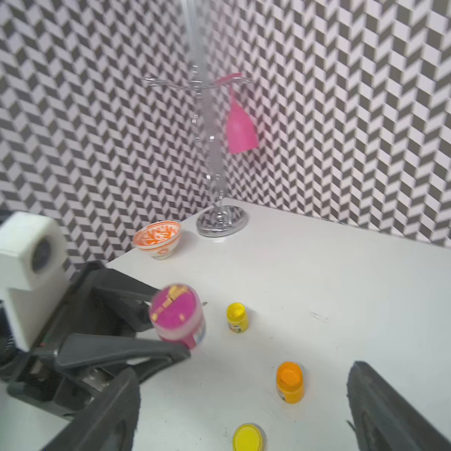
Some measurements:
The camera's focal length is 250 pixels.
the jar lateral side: left
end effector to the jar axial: 6.1 centimeters
